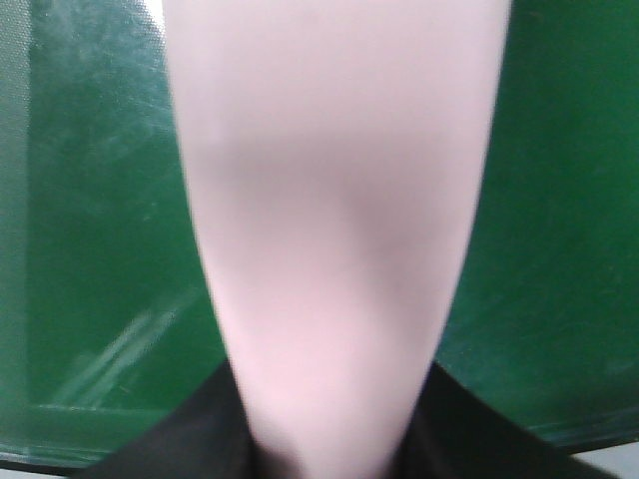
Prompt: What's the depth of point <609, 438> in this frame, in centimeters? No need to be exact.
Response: About 23 cm

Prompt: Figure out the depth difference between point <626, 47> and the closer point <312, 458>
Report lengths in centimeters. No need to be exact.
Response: About 11 cm

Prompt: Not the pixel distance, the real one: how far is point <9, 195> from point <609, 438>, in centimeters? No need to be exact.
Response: About 30 cm

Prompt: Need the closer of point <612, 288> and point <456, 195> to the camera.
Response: Point <456, 195>

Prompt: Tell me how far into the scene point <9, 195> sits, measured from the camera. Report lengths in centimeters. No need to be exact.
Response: About 22 cm

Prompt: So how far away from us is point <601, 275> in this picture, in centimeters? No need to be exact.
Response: About 21 cm

